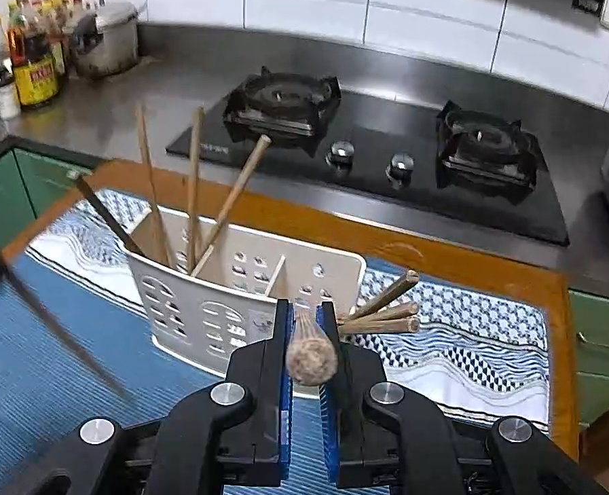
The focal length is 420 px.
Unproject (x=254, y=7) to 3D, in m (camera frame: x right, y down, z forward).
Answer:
(-0.129, -0.622, 0.955)

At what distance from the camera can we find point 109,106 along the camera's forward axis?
2.868 ft

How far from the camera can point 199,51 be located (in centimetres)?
105.6

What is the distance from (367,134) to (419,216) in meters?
0.26

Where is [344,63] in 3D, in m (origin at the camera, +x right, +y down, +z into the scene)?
(0.101, -0.455, 0.967)

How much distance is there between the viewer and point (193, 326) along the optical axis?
0.35 meters

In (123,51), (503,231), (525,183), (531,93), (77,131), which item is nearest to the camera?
(503,231)

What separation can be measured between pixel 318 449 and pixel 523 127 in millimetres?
921

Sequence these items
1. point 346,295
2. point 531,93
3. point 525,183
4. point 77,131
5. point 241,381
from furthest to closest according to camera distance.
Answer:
point 531,93
point 77,131
point 525,183
point 346,295
point 241,381

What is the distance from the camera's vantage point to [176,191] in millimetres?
622

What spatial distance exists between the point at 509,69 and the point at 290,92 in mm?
544

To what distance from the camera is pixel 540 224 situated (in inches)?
25.34

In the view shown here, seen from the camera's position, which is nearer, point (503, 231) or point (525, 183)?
point (503, 231)

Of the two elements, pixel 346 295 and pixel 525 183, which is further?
pixel 525 183

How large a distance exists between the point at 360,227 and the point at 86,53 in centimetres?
80.0

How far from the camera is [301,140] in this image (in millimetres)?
787

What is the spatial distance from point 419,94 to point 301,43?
324mm

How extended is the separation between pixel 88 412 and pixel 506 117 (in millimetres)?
1033

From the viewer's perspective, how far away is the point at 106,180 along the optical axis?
63.3 centimetres

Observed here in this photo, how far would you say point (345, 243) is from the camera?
0.57 metres

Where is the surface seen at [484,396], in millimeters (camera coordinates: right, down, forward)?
(185, 157, 385)

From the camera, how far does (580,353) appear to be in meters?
0.66

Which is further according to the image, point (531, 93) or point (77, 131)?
point (531, 93)
